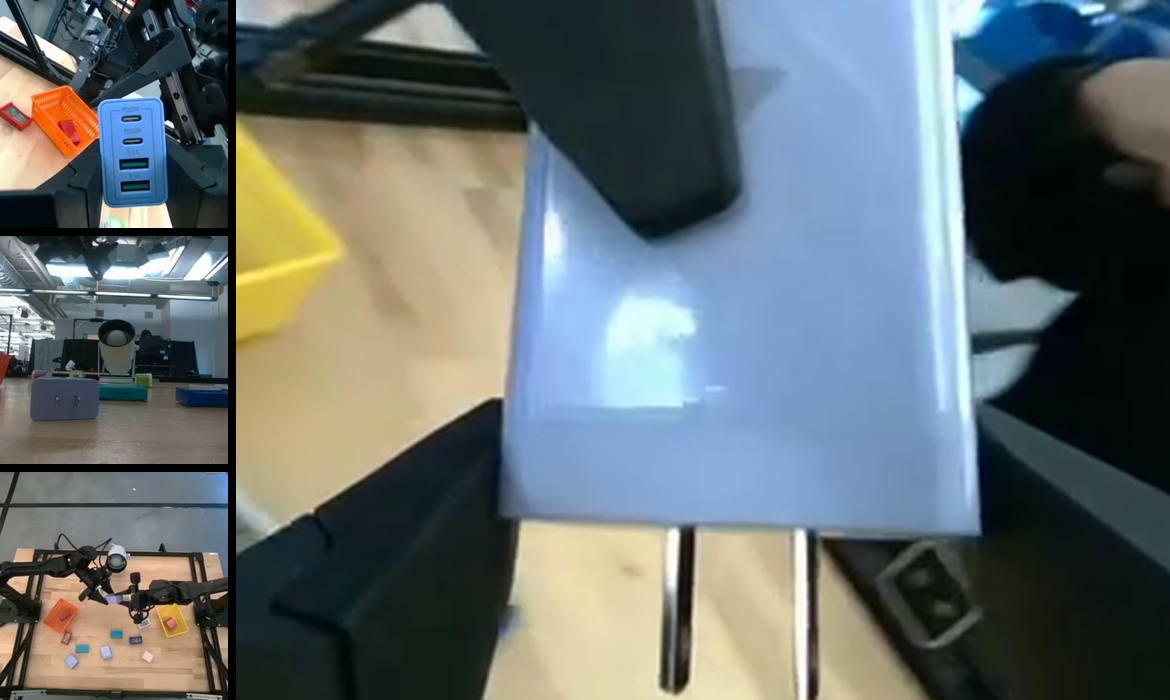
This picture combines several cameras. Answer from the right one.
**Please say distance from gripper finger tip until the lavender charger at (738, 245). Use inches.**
roughly 1.2 inches

